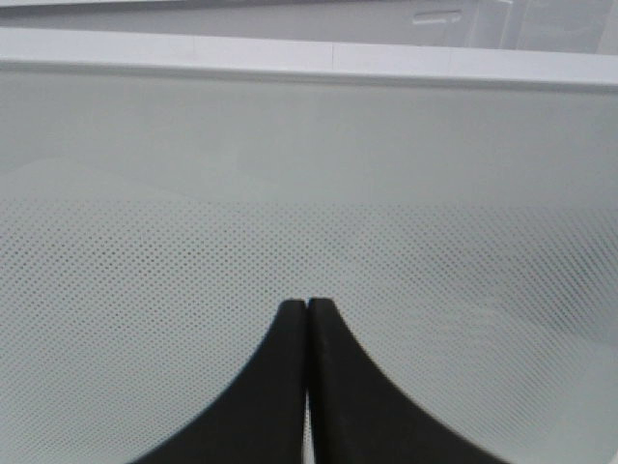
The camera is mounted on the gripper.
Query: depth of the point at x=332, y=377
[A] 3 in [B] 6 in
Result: [A]
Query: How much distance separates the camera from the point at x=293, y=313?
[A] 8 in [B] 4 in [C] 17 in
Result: [B]
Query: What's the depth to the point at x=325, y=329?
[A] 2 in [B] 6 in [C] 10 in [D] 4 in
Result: [D]
